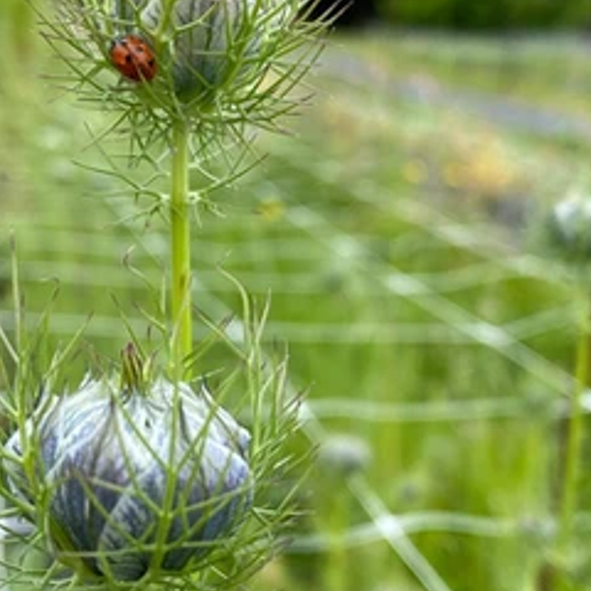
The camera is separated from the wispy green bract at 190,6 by 8.5 inches.
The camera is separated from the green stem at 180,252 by 8.2 inches.
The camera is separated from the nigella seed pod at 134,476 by 7.7 inches.
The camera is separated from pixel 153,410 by 8.0 inches.
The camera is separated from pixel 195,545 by 7.9 inches.
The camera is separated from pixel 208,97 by 8.6 inches.
